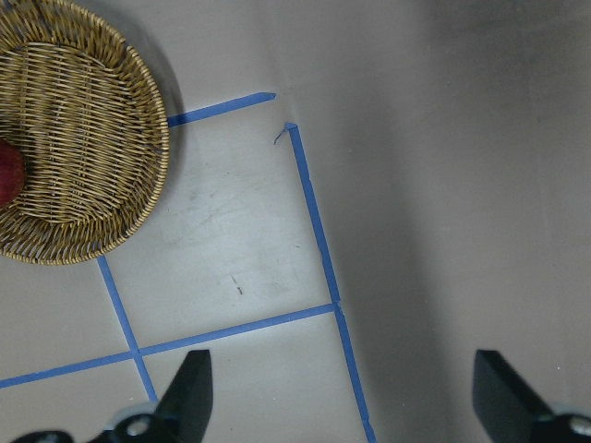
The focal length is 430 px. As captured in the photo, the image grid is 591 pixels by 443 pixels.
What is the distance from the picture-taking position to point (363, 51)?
409 mm

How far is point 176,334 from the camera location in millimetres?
480

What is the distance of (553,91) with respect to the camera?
419 millimetres

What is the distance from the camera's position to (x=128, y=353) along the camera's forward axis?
486 mm

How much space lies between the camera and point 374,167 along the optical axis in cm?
43.6

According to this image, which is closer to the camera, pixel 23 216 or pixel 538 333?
pixel 23 216

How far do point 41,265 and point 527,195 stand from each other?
518mm

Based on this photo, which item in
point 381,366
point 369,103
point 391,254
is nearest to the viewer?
point 369,103

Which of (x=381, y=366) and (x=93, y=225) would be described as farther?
(x=381, y=366)

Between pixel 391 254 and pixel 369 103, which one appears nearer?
pixel 369 103

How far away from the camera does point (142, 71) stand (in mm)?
381

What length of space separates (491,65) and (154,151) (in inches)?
13.12

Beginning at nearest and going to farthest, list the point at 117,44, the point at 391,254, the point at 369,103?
the point at 117,44
the point at 369,103
the point at 391,254

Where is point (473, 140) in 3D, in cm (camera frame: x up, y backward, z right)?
(8.1, -43.0, 16.9)

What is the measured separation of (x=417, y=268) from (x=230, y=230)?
8.00 inches

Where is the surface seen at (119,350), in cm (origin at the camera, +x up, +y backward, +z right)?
(-14.5, -48.6, -20.8)

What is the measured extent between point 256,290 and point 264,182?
0.118 meters

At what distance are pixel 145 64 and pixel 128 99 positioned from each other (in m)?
0.037

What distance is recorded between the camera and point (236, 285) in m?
0.467

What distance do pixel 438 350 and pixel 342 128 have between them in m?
0.268

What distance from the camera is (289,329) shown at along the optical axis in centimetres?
47.6

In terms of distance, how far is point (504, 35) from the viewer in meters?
0.405

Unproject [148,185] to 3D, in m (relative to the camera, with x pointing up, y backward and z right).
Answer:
(0.034, -0.415, -0.150)
